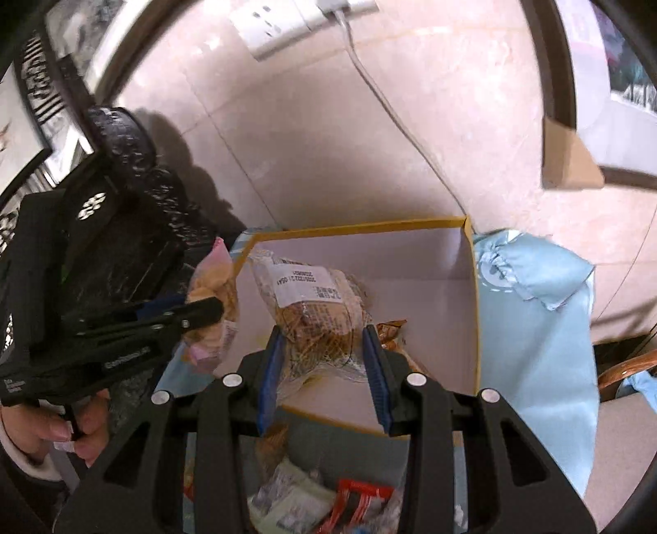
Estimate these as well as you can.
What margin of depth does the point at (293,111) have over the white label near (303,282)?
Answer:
Around 177 millimeters.
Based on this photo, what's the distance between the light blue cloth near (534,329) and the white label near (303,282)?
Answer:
Around 309 millimeters.
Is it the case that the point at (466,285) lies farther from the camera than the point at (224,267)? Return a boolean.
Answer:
True
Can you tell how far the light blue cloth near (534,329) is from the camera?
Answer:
Around 236 millimeters.
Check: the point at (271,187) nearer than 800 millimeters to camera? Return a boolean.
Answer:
True
